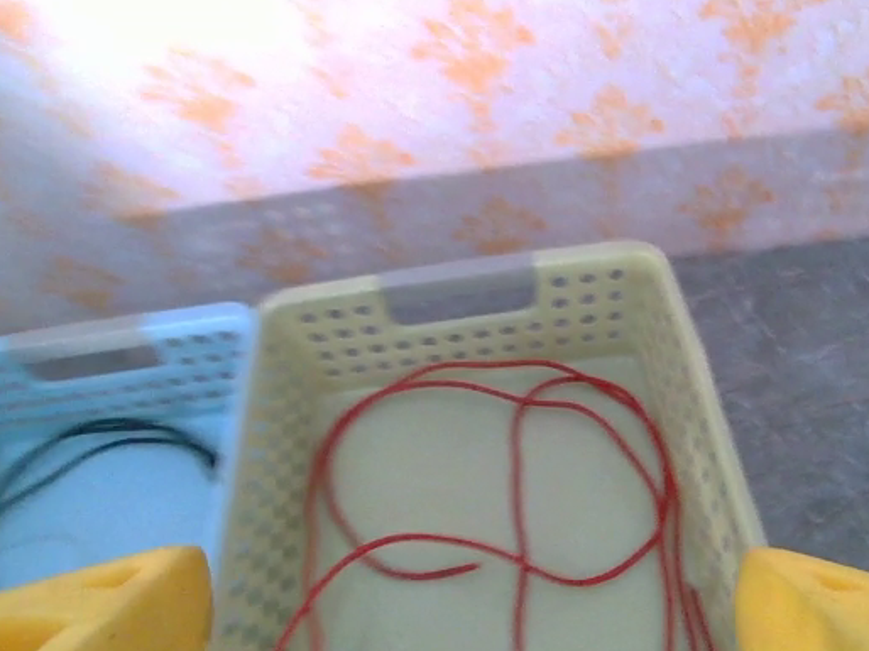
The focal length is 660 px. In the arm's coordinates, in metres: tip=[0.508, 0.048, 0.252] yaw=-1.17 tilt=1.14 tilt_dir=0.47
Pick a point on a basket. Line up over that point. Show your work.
Basket: pixel (602, 310)
Where the gripper would land: below the picture
Error right in the picture ~ 0.044 m
Error up in the picture ~ 0.201 m
Picture right, in the arm's axes = (cos(yaw), sin(yaw)) = (cos(-1.17), sin(-1.17)) = (0.390, -0.921)
Picture up, in the arm's axes = (-sin(yaw), cos(yaw)) = (0.921, 0.390)
Move = error right * picture right + error up * picture up = 0.044 * (0.390, -0.921) + 0.201 * (0.921, 0.390) = (0.202, 0.038) m
Goal = tip + move = (0.508, 0.048) + (0.202, 0.038) = (0.710, 0.086) m
Distance to move = sqrt(0.202**2 + 0.038**2) = 0.206 m
Lined up already (within 0.02 m)? 0.206 >= 0.02, so no
